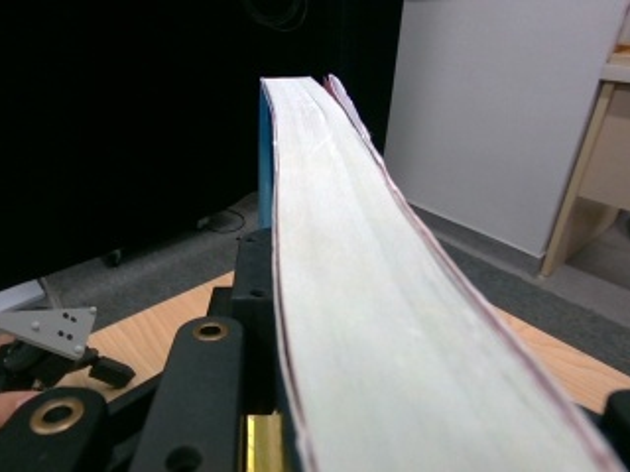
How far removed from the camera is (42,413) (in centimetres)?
5.7

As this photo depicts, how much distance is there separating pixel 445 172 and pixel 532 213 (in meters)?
0.345

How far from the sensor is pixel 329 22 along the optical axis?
1.446 meters

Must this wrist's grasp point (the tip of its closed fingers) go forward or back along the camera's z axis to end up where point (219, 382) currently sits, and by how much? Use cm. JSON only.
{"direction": "back", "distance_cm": 5.1}

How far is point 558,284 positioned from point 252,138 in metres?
1.221

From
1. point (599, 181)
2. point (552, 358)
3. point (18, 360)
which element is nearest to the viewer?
point (18, 360)

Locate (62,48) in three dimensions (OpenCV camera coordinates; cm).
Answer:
(-67.6, -50.4, 107.5)

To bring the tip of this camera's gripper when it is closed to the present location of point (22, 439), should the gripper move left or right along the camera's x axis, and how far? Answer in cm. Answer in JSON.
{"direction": "left", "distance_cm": 3.6}

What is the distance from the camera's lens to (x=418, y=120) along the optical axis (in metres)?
1.723

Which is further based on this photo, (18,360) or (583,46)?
(583,46)

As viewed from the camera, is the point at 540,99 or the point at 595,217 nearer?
the point at 540,99

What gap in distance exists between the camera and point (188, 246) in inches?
69.54

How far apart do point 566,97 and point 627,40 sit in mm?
183

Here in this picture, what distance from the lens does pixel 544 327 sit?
137.6 centimetres

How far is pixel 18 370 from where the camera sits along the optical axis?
0.997 ft

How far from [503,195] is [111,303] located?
144.5 cm

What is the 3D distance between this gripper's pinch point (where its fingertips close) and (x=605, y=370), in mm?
473

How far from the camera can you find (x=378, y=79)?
1462 mm

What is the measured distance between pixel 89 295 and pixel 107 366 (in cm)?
124.3

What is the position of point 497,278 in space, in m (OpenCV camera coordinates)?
(0.644, 0.151, 1.588)

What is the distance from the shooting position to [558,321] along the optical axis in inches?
55.09

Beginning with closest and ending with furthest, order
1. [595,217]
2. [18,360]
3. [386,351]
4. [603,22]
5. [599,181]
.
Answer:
[386,351], [18,360], [603,22], [599,181], [595,217]

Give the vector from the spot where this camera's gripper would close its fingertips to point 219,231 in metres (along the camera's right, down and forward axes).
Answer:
(-0.427, -0.029, 1.767)

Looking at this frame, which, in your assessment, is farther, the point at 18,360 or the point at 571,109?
the point at 571,109

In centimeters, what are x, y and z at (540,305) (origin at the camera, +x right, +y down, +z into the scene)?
(72.8, 22.7, 145.8)

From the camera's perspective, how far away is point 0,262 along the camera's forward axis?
122.3cm

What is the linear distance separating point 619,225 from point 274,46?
1.602m
